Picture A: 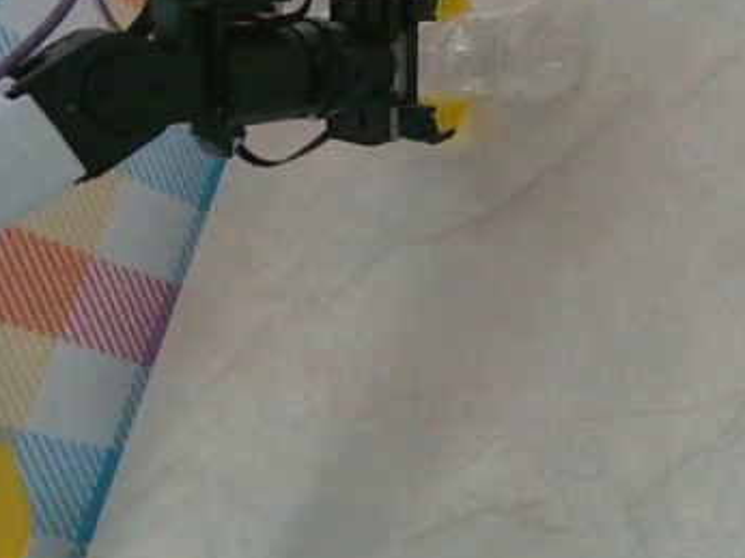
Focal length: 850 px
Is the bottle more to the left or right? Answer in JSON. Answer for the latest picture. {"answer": "right"}
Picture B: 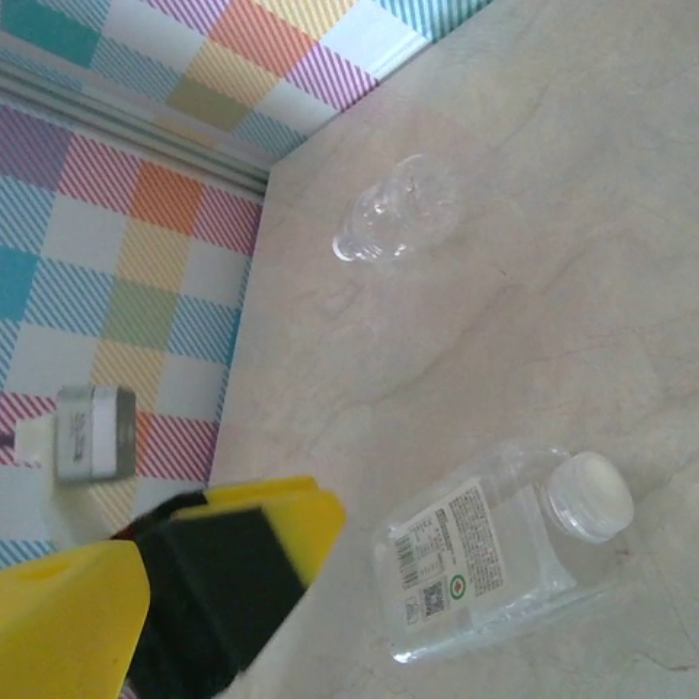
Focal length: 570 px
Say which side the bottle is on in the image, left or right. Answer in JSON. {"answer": "right"}
